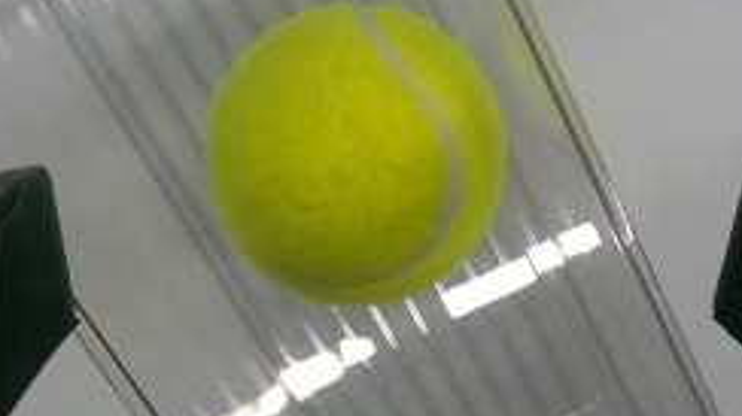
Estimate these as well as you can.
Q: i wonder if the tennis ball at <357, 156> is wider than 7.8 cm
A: No.
